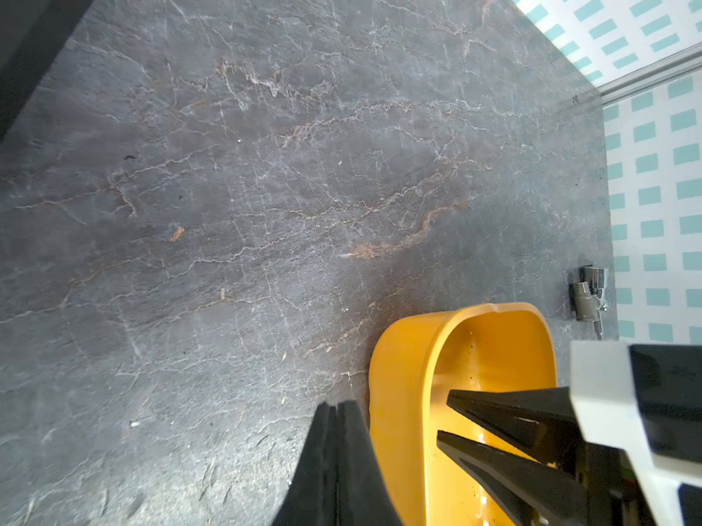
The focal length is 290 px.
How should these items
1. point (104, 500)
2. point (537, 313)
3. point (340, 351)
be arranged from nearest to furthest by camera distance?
point (104, 500)
point (340, 351)
point (537, 313)

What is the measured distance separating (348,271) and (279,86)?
0.425ft

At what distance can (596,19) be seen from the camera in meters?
0.498

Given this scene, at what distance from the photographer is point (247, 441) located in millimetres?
171

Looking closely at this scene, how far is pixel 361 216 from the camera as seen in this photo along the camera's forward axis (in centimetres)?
23.0

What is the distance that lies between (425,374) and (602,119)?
0.690 metres

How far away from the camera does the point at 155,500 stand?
0.143 meters

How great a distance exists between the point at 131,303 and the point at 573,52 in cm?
76.4

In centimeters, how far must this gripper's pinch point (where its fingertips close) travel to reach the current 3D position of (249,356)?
9.5

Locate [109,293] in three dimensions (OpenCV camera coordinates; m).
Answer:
(-0.117, 0.014, 0.136)

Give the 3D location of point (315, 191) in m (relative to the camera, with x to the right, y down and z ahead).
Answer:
(-0.026, -0.048, 0.207)

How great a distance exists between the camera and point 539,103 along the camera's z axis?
431 millimetres

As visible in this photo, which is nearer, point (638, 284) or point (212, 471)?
point (212, 471)

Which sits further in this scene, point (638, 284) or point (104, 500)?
point (638, 284)

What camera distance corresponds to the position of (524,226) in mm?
383

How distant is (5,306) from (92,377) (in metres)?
0.044

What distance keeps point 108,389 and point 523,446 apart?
264mm

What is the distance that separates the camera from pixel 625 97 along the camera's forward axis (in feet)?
2.101

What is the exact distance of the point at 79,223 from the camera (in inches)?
5.11

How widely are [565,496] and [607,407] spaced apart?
81mm

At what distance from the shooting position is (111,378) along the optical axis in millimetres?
135

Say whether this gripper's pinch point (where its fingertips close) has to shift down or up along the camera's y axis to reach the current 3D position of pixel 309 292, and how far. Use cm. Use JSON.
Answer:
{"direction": "up", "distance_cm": 3.0}

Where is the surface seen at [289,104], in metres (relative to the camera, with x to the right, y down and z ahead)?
(-0.043, -0.103, 0.198)

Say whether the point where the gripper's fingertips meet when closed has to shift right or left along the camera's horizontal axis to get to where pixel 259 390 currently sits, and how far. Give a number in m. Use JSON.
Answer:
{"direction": "left", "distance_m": 0.050}

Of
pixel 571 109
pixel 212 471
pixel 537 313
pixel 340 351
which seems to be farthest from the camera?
pixel 571 109

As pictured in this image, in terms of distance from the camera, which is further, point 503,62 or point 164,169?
point 503,62

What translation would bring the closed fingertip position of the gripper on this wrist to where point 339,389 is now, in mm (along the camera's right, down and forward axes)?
(-2, 35, 113)
